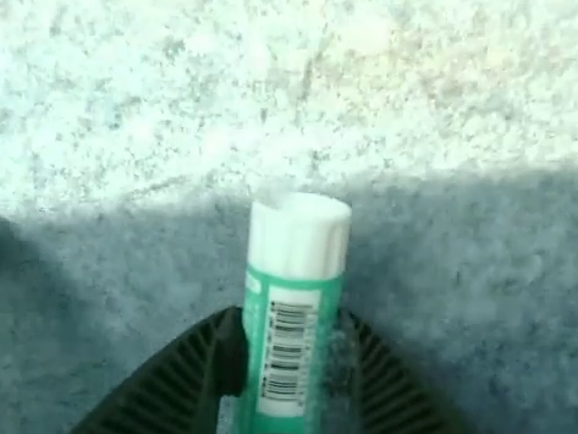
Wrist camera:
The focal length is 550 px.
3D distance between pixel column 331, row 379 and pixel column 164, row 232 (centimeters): 7.0
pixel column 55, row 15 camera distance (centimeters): 15.6
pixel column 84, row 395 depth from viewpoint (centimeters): 17.9
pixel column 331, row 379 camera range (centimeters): 11.8
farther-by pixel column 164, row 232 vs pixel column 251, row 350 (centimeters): 4.4
